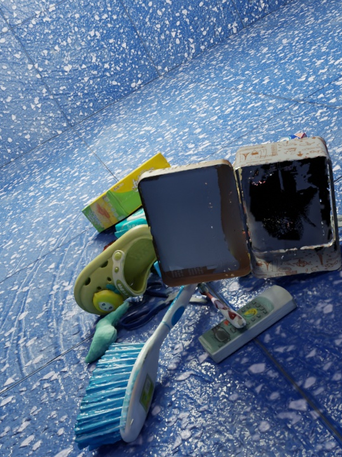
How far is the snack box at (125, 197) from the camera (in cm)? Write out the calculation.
Edges: (91, 222), (169, 164)
Actual size across the line of sight: about 22.0 cm
Size in pixels = sqrt((169 - 91)^2 + (222 - 164)^2) = 97 px
Focal length: about 580 px
Distance = focal length * actual size / size in pixels = 580 * 22.0 / 97 = 131.5 cm
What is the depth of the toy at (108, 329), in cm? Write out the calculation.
Edges: (128, 302), (85, 362)
Actual size across the line of sight: about 11.6 cm
Size in pixels = sqrt((128 - 85)^2 + (362 - 302)^2) = 74 px
Distance = focal length * actual size / size in pixels = 580 * 11.6 / 74 = 90.9 cm
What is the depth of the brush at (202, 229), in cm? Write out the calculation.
Edges: (186, 174), (205, 282)
Actual size across the line of sight: about 17.9 cm
Size in pixels = sqrt((205 - 186)^2 + (282 - 174)^2) = 110 px
Distance = focal length * actual size / size in pixels = 580 * 17.9 / 110 = 94.4 cm
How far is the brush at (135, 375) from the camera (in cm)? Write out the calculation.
Edges: (187, 284), (126, 441)
Actual size across the line of sight: about 23.0 cm
Size in pixels = sqrt((187 - 126)^2 + (441 - 284)^2) = 168 px
Distance = focal length * actual size / size in pixels = 580 * 23.0 / 168 = 79.4 cm
